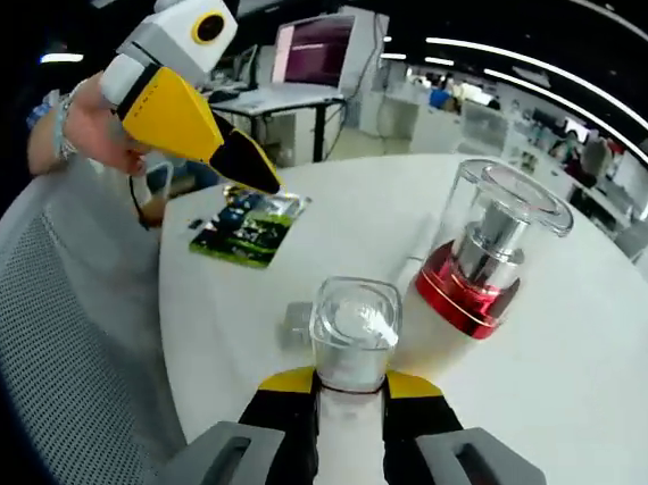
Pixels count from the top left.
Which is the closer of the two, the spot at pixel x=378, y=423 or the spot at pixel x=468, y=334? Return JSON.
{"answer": "spot at pixel x=468, y=334"}
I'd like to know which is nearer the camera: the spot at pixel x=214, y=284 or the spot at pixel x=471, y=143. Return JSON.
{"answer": "spot at pixel x=214, y=284"}
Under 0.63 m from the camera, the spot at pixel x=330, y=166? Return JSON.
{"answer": true}
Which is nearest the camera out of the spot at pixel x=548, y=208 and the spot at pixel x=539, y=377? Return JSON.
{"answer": "spot at pixel x=548, y=208"}
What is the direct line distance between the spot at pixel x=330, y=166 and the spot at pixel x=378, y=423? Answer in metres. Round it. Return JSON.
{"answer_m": 0.45}
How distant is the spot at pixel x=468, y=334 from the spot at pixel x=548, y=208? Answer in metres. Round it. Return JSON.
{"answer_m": 0.05}
